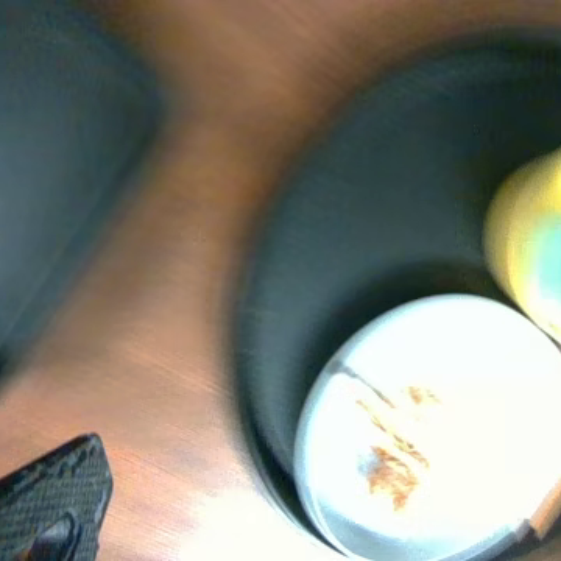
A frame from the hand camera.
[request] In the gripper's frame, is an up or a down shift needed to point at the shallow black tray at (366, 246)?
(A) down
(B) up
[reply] A
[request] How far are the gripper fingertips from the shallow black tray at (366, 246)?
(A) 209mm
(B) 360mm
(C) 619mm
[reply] A
